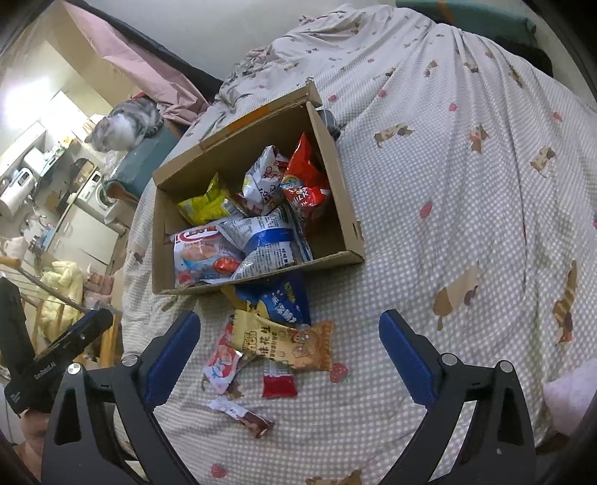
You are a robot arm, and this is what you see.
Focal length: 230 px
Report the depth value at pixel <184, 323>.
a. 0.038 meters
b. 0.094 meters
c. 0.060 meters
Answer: b.
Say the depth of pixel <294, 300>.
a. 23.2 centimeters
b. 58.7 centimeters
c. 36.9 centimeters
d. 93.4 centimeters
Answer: a.
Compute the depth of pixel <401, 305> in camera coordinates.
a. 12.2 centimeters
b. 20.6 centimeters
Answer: b.
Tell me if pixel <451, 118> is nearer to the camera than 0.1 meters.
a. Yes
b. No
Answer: b.
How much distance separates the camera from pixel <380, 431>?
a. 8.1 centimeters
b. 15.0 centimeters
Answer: b.
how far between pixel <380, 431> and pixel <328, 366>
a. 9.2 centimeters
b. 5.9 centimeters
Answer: a.
